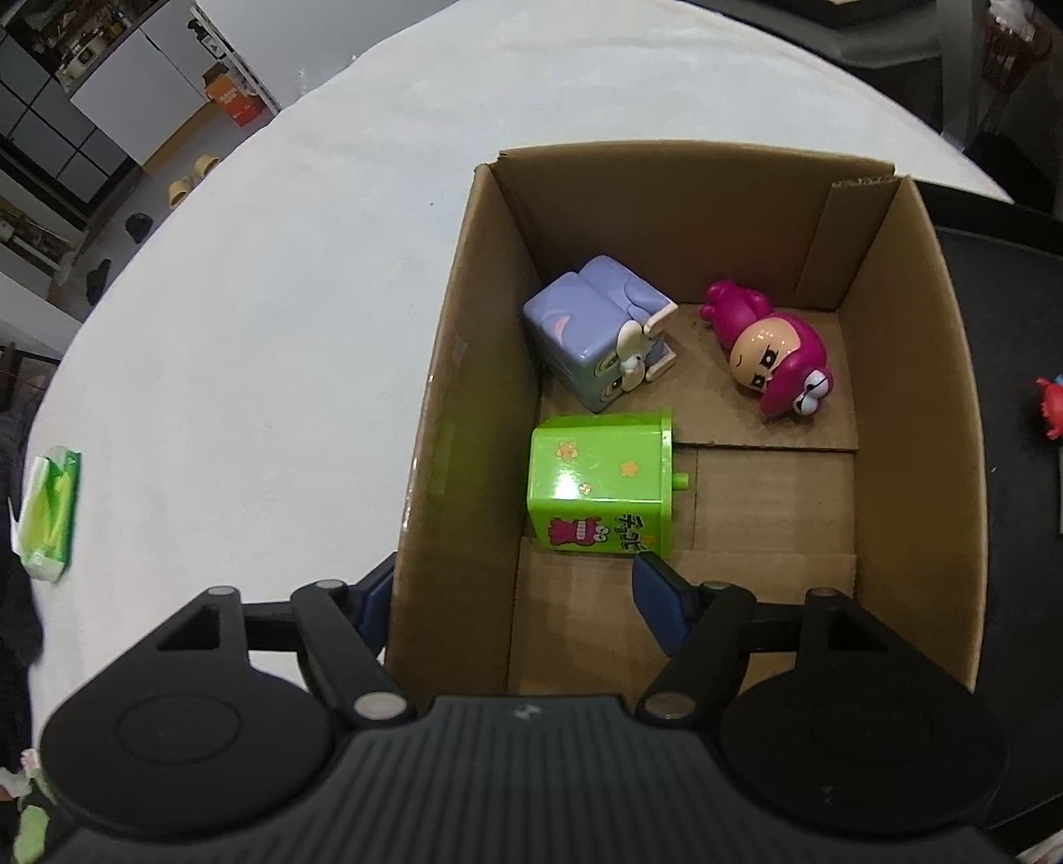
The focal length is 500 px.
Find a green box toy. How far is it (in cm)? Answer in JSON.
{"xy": [603, 481], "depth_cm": 15.6}
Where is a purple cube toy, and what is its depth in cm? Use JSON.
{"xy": [596, 322], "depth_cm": 17.3}
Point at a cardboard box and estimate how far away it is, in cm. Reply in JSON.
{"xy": [865, 499], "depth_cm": 15.9}
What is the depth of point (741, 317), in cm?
17.5
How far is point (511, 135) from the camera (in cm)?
29.8
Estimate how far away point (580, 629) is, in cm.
18.3
